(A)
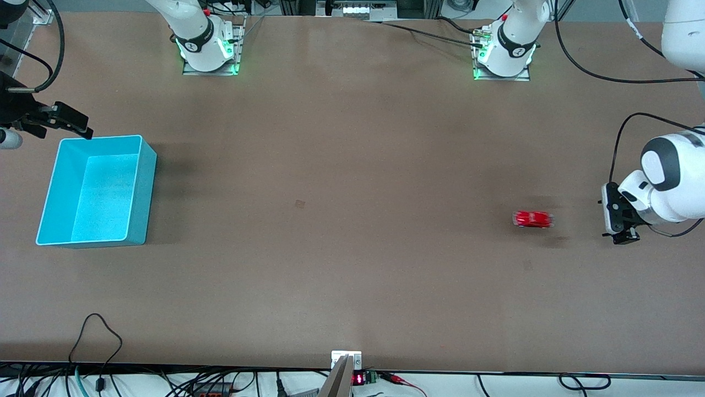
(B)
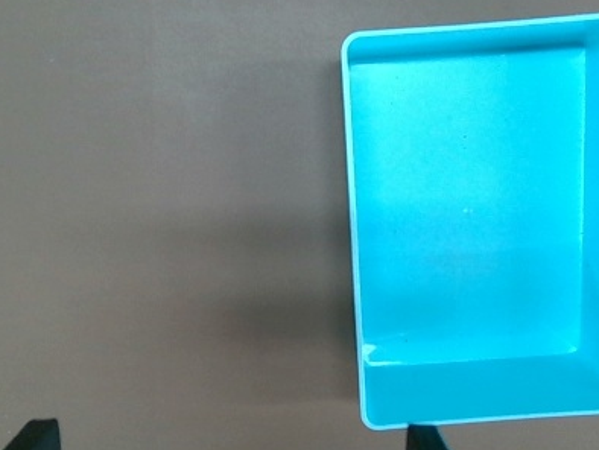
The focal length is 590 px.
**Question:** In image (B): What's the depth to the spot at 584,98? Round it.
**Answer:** Roughly 54 cm from the viewpoint.

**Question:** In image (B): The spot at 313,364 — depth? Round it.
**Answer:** I'd say 58 cm.

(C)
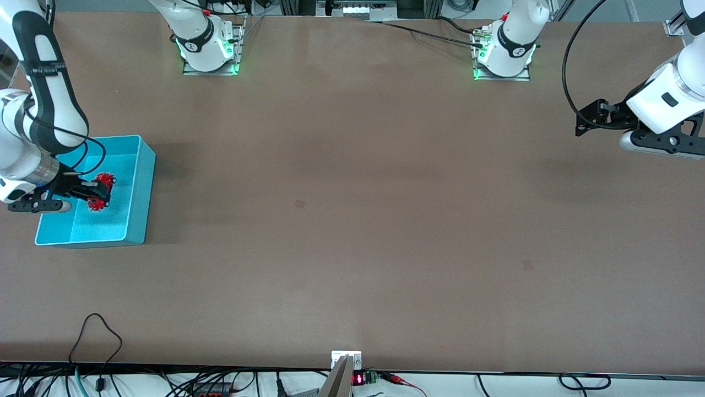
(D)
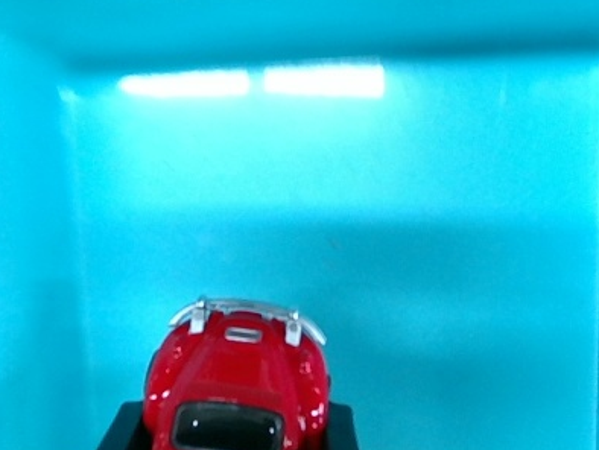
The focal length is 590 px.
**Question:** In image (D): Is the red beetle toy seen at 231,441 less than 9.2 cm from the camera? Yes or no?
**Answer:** No.

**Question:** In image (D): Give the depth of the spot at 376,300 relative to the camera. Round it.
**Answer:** It's about 25 cm away.

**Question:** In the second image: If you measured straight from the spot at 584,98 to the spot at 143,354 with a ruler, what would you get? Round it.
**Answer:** That's roughly 48 cm.

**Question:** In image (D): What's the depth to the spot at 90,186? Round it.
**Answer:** Around 24 cm.

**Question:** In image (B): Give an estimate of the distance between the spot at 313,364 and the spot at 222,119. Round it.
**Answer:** 25 cm

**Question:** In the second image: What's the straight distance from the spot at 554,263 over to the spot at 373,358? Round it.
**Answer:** Close to 20 cm.

